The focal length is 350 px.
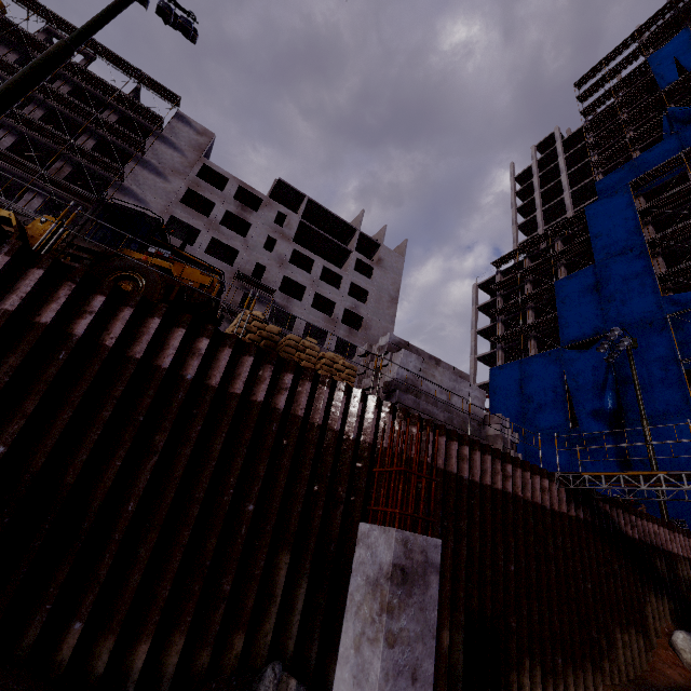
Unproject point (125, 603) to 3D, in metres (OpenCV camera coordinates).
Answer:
(-3.42, 4.01, 5.38)

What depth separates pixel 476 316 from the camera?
47812 mm

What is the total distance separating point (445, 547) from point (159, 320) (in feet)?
28.9

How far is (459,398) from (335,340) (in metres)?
27.3

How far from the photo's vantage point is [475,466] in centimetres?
1042

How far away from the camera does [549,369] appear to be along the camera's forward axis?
33.1 metres

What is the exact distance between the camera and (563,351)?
107ft

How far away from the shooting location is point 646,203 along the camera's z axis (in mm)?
35156

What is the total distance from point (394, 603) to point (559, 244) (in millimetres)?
46856

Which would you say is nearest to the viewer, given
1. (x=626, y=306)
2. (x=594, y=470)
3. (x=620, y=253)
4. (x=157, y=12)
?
(x=157, y=12)

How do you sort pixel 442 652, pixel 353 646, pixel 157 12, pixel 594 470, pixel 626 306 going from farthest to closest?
pixel 626 306 → pixel 594 470 → pixel 157 12 → pixel 442 652 → pixel 353 646

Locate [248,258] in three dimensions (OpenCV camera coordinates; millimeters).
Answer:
(-10104, -9088, 36125)

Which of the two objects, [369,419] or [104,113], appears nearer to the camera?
[369,419]

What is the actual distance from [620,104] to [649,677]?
59989 millimetres

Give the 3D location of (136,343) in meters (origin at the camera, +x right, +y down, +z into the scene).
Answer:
(-4.02, -0.03, 6.64)

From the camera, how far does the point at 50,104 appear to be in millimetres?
30375

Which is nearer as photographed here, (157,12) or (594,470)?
(157,12)

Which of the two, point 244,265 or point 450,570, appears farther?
point 244,265

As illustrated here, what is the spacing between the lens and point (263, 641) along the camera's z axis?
618 cm

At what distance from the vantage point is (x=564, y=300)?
114ft

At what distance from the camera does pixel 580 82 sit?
53.5 meters

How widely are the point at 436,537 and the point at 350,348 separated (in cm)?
3368

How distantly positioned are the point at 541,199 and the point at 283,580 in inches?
2426
